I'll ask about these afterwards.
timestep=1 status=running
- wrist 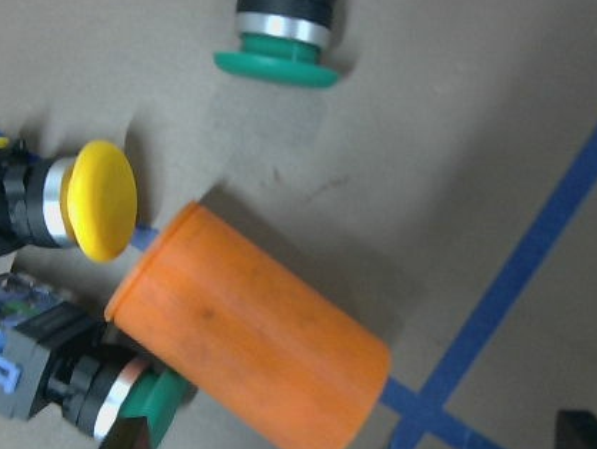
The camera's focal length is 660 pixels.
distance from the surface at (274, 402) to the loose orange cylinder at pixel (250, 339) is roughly 2 cm
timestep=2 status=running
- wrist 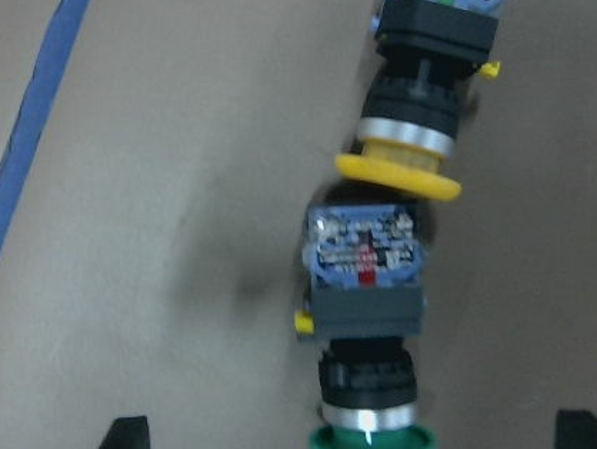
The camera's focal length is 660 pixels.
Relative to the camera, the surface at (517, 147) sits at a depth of 22 cm.
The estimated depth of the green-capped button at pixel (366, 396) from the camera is 19 cm.
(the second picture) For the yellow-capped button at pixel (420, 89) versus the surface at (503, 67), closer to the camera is the yellow-capped button at pixel (420, 89).
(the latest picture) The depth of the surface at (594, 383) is 23 cm.
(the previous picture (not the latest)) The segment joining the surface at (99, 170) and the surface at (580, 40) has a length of 16 cm.
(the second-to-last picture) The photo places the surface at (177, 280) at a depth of 19 cm.
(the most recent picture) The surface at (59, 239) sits 22 cm from the camera.
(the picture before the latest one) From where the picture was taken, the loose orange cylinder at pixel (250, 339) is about 19 cm away.
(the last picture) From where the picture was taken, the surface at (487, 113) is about 22 cm away.
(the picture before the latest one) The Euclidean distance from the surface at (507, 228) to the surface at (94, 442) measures 17 cm.
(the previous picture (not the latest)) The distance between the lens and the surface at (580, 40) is 21 cm.
